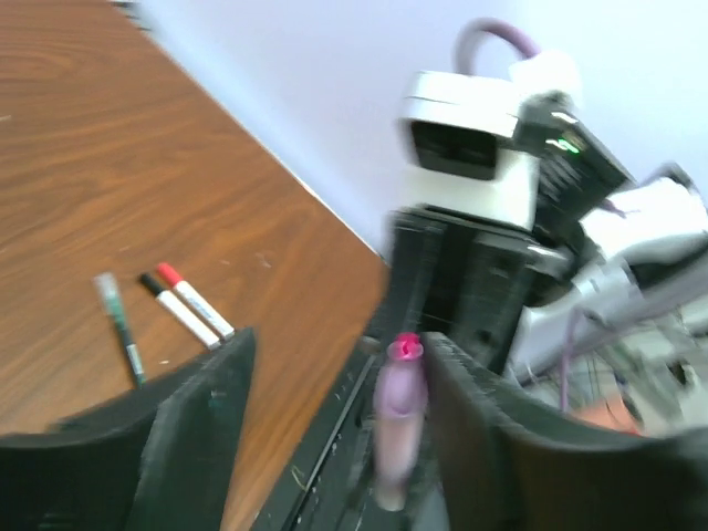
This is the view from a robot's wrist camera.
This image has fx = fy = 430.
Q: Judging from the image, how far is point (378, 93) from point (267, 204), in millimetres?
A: 269 millimeters
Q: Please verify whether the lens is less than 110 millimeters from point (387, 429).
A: No
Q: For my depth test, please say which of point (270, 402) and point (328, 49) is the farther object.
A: Point (328, 49)
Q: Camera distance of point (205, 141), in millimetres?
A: 672 millimeters
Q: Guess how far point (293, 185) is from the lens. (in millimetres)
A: 761 millimeters
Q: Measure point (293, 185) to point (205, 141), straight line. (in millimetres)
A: 162 millimeters
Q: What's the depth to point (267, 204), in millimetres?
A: 677 millimeters
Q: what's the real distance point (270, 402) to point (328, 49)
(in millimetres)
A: 578 millimeters
